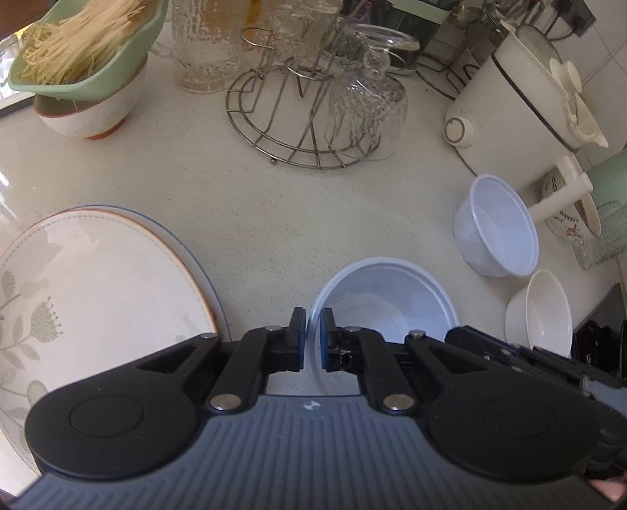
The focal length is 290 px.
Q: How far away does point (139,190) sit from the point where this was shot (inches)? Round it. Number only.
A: 8
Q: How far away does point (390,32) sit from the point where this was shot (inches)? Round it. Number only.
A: 7
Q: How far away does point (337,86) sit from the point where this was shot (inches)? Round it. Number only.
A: 8
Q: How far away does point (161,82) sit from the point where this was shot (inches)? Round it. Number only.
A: 10
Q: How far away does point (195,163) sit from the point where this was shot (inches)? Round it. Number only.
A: 9
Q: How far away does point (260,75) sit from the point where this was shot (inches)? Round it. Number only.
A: 11
